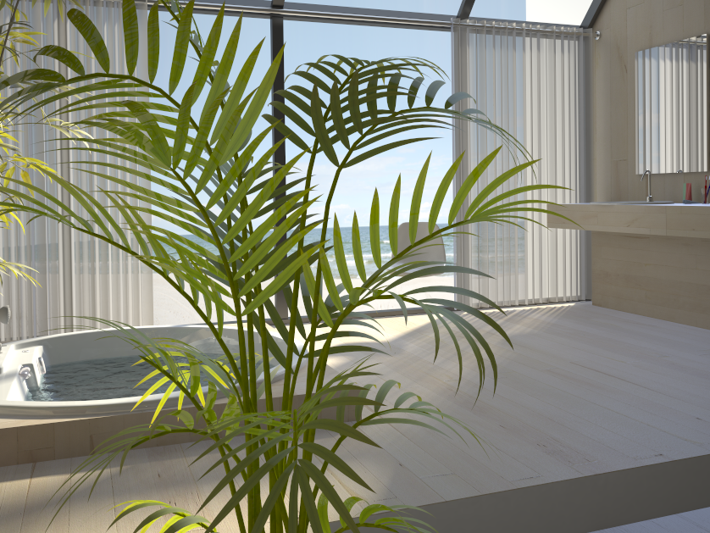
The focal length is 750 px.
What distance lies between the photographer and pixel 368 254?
15.7 metres

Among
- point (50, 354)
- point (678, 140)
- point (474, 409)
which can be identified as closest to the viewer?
point (474, 409)

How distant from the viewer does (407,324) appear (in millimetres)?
5012

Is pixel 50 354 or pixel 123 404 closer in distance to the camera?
pixel 123 404

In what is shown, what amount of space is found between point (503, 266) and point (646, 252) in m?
0.99

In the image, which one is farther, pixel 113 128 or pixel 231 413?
pixel 231 413

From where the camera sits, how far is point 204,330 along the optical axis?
4.11 meters

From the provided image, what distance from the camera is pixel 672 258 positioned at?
487cm

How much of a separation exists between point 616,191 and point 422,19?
6.33 feet

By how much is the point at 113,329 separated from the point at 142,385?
76cm

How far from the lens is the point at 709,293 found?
4.60 m

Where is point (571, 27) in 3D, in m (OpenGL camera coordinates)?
(1.68, 1.85, -5.66)

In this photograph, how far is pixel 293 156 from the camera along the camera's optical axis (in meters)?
15.3

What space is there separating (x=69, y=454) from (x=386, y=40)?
1389cm

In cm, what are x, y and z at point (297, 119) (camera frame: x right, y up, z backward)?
(-10, 26, -133)

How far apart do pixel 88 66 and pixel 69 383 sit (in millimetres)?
1960

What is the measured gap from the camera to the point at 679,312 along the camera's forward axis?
4.85 meters

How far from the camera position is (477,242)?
17.6ft

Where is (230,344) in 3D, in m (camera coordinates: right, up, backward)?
(-0.67, -0.41, -4.06)

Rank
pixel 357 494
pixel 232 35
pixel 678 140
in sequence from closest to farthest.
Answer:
pixel 232 35 → pixel 357 494 → pixel 678 140

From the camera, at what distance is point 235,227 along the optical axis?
1.07m

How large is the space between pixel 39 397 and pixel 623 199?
4118 millimetres

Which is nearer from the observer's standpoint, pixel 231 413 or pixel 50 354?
pixel 231 413
